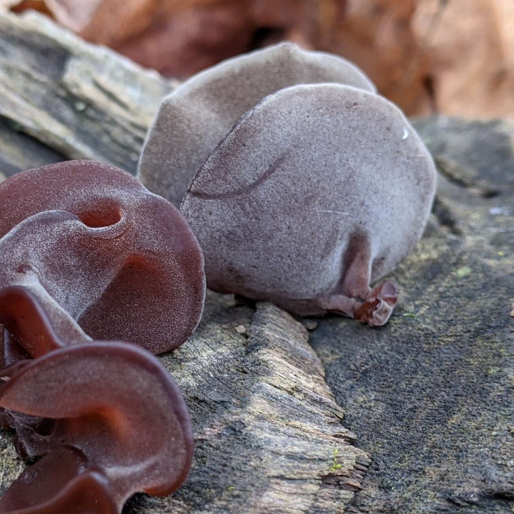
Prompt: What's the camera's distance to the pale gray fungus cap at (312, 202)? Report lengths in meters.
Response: 0.173m.

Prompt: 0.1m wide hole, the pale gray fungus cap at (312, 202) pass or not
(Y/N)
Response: Y.

